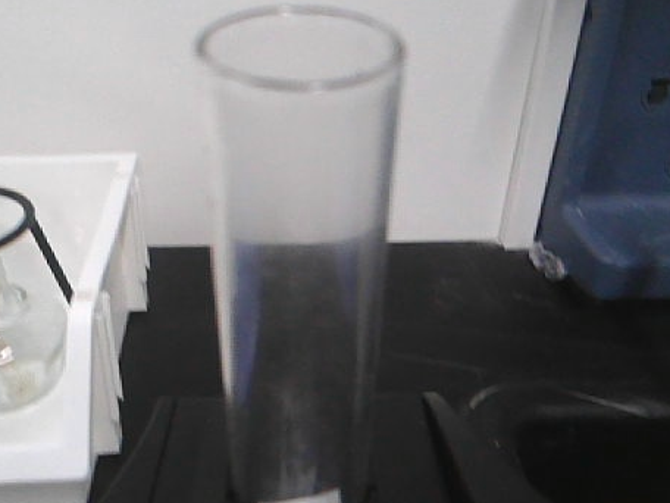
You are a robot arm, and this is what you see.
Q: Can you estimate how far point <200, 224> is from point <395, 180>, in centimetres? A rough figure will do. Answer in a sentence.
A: Between point <395, 180> and point <200, 224>, the distance is 17 centimetres.
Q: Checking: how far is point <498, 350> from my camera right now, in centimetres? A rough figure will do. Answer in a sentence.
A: Point <498, 350> sits 51 centimetres from the camera.
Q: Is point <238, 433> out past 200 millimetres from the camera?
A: no
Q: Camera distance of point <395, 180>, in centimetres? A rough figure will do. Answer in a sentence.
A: From where the picture was taken, point <395, 180> is about 60 centimetres away.
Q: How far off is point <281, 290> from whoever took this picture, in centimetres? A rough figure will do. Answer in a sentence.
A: Point <281, 290> lies at roughly 8 centimetres from the camera.
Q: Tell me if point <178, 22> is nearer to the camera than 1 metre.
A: yes
